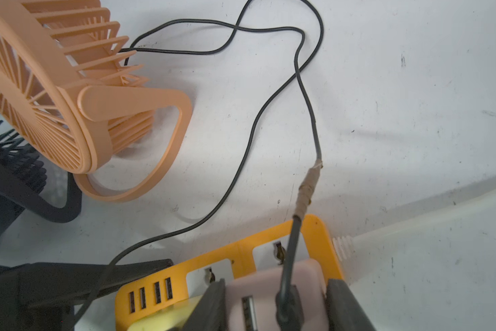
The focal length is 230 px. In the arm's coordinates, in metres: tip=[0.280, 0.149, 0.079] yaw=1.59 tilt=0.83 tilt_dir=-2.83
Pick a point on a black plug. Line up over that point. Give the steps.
Black plug: at (289, 313)
Where the gripper would land: (270, 289)
Error right in the picture: about 0.011 m
Error up in the picture: about -0.003 m
Picture right, in the arm's axes = (cos(yaw), sin(yaw)) = (cos(1.59), sin(1.59)) = (-0.019, 1.000)
Picture up, in the arm's axes = (-sin(yaw), cos(yaw)) = (-1.000, -0.019)
Move = error right * picture right + error up * picture up = 0.011 * (-0.019, 1.000) + (-0.003) * (-1.000, -0.019) = (0.003, 0.011) m
New position = tip + move = (0.280, 0.149) + (0.003, 0.011) = (0.283, 0.160) m
Length of the move = sqrt(0.003^2 + 0.011^2) = 0.011 m
Already lined up (within 0.02 m)? 0.011 < 0.02, so yes
